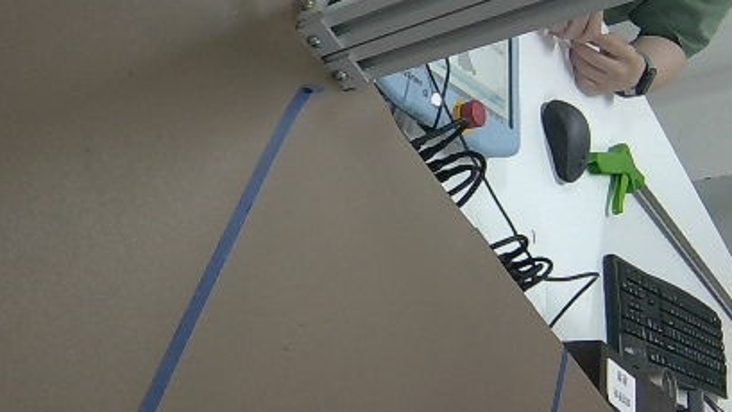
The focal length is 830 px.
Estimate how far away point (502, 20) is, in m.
0.496
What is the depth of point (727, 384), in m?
1.407
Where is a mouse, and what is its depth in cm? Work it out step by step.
Pixel: (564, 122)
Endpoints: (559, 100), (579, 176)
Apparent size = sqrt((579 - 559)**2 + (176 - 100)**2) = 79 px
Real size ~ 10.3 cm
Distance from the camera = focal length * real size / apparent size = 830 * 10.3 / 79 = 108.2 cm
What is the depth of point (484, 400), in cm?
65.8
